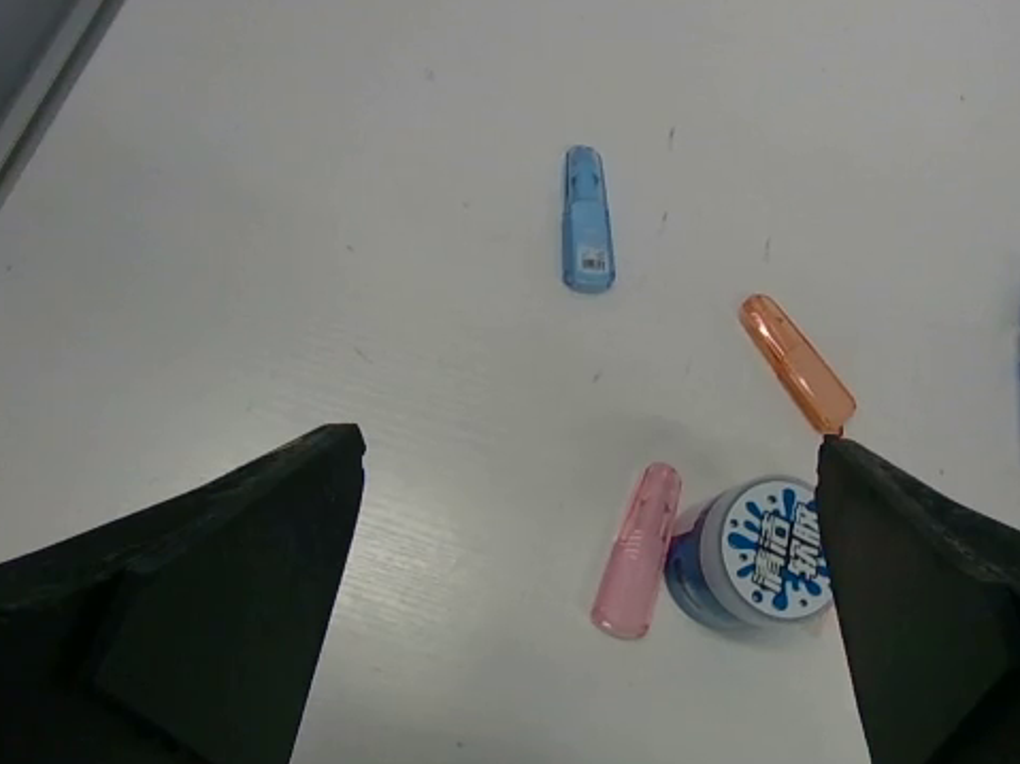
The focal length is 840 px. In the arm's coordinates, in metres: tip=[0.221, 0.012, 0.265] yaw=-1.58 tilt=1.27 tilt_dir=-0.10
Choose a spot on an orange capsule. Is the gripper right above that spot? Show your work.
Orange capsule: at (810, 379)
Spot straight below the gripper: (445, 588)
Gap right in the picture ≈ 0.183 m
Gap up in the picture ≈ 0.115 m
Picture right, in the arm's axes = (cos(yaw), sin(yaw)) = (cos(-1.58), sin(-1.58)) = (-0.009, -1.000)
Picture up, in the arm's axes = (-sin(yaw), cos(yaw)) = (1.000, -0.009)
Move = gap right × picture right + gap up × picture up = 0.183 × (-0.009, -1.000) + 0.115 × (1.000, -0.009) = (0.113, -0.184) m
New position = tip + move = (0.221, 0.012) + (0.113, -0.184) = (0.334, -0.172) m
Length of the move = √(0.113² + (-0.184)²) = 0.216 m
Lined up (within 0.02 m)? 0.216 ≥ 0.02, so no
